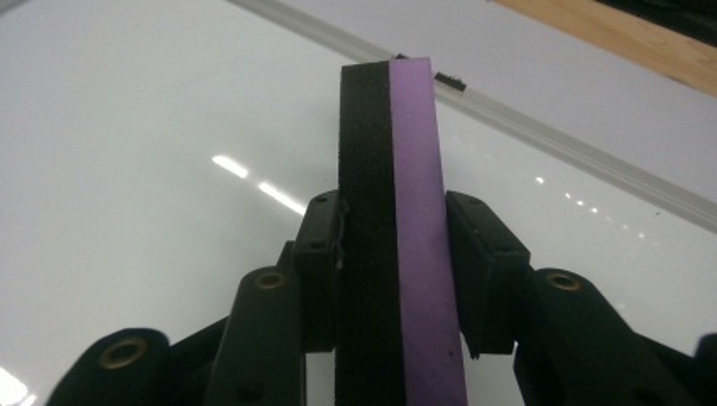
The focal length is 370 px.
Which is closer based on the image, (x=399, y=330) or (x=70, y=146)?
(x=399, y=330)

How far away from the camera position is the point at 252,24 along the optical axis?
0.22 m

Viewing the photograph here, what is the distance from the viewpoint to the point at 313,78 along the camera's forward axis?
0.20 metres

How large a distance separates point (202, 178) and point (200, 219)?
0.067ft

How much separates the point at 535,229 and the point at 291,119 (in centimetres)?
12.9

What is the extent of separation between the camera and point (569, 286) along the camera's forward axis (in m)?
0.07

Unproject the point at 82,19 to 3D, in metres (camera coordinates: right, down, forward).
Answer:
(-0.158, -0.105, 0.210)

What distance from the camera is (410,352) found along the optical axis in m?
0.08

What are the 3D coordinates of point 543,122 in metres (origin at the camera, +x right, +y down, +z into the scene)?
(0.108, -0.047, 0.214)

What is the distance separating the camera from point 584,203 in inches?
7.02

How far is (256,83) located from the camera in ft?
0.65

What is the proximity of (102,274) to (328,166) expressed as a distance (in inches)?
4.07

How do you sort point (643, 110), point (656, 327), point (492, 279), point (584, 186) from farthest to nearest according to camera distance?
point (643, 110), point (584, 186), point (656, 327), point (492, 279)

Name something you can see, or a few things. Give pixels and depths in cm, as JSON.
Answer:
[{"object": "purple-and-black eraser", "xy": [393, 246], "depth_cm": 9.3}]

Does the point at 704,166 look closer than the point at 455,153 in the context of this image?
No

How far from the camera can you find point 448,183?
0.581 ft

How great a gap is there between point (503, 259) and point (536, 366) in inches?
0.76

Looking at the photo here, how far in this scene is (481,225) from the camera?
8.2 centimetres
